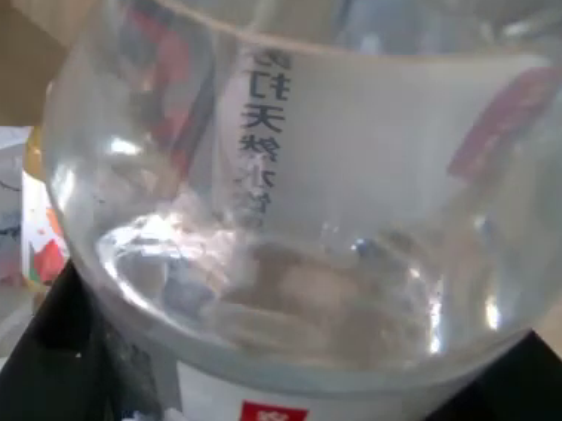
Of the point at column 2, row 325 and the point at column 27, row 15, which lies nearer to the camera?
The point at column 2, row 325

Report the point-to-point distance between the point at column 2, row 325 and the point at column 20, row 2.
Approximately 50.7 centimeters

How far is the point at column 20, row 2 from where the picture was taken?
Approximately 62.7 centimeters

